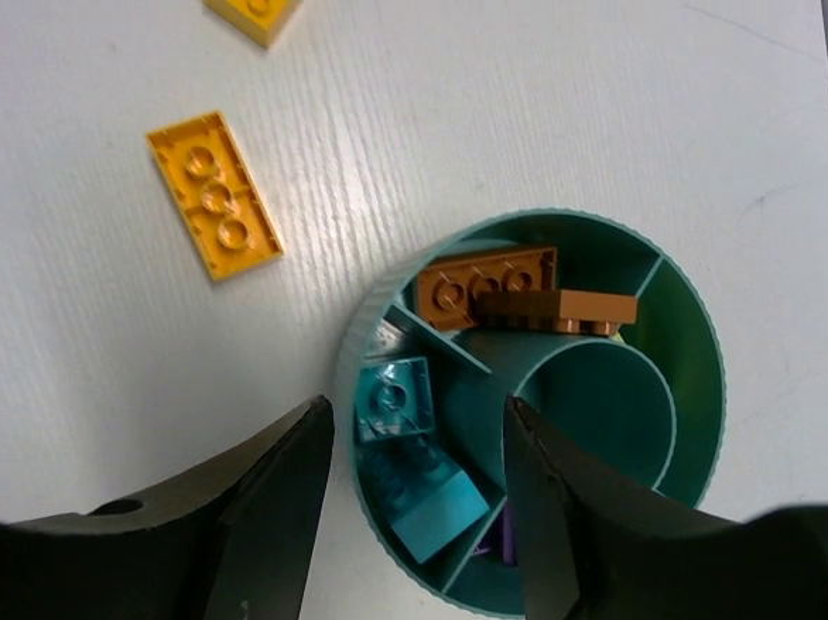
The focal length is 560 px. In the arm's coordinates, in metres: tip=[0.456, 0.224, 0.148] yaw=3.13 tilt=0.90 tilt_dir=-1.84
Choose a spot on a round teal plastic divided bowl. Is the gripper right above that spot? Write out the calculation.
Round teal plastic divided bowl: at (421, 391)
Spot straight below the gripper: (365, 382)
Offset right in the image: about 0.023 m
Offset up in the image: about -0.004 m
Image right, in the arm's axes = (cos(yaw), sin(yaw)) = (cos(3.13), sin(3.13)) = (-1.000, 0.012)
Image up, in the arm's axes = (-sin(yaw), cos(yaw)) = (-0.012, -1.000)
Move = offset right * image right + offset up * image up = 0.023 * (-1.000, 0.012) + (-0.004) * (-0.012, -1.000) = (-0.023, 0.004) m
Target = tip + move = (0.456, 0.224) + (-0.023, 0.004) = (0.433, 0.228) m
Distance to move = sqrt((-0.023)^2 + 0.004^2) = 0.023 m
Lined up (within 0.02 m)? 0.023 >= 0.02, so no
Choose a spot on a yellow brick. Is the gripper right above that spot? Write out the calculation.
Yellow brick: at (195, 154)
Spot straight below the gripper: (365, 382)
Offset right in the image: about -0.067 m
Offset up in the image: about 0.095 m
Image right, in the arm's axes = (cos(yaw), sin(yaw)) = (cos(3.13), sin(3.13)) = (-1.000, 0.012)
Image up, in the arm's axes = (-sin(yaw), cos(yaw)) = (-0.012, -1.000)
Move = offset right * image right + offset up * image up = -0.067 * (-1.000, 0.012) + 0.095 * (-0.012, -1.000) = (0.066, -0.096) m
Target = tip + move = (0.456, 0.224) + (0.066, -0.096) = (0.522, 0.128) m
Distance to move = sqrt(0.066^2 + (-0.096)^2) = 0.116 m
Lined up (within 0.02 m)? 0.116 >= 0.02, so no
